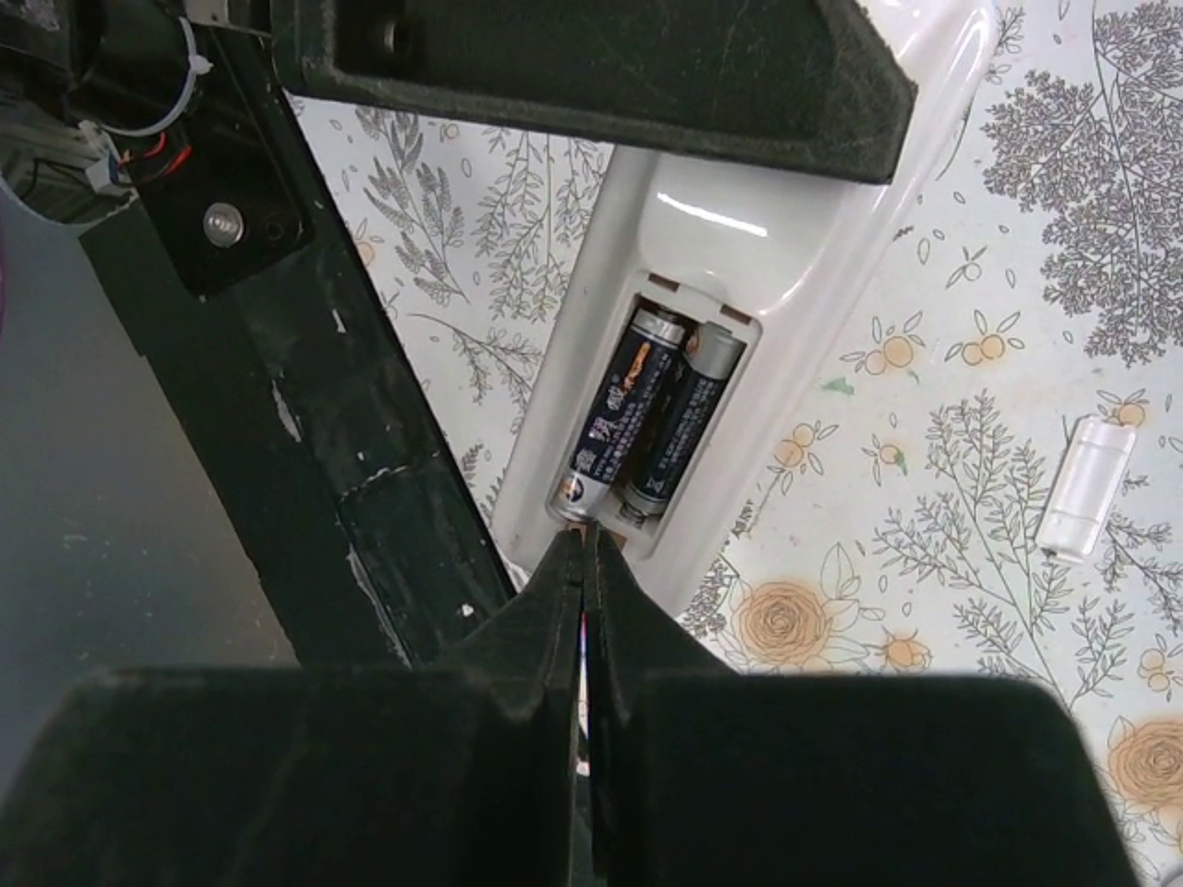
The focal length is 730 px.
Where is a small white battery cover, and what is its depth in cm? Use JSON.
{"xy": [1091, 475], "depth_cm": 29.3}
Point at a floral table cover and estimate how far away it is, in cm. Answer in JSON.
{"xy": [1021, 313], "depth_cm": 28.9}
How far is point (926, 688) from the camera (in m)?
0.03
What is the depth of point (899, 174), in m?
0.11
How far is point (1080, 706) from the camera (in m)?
0.31
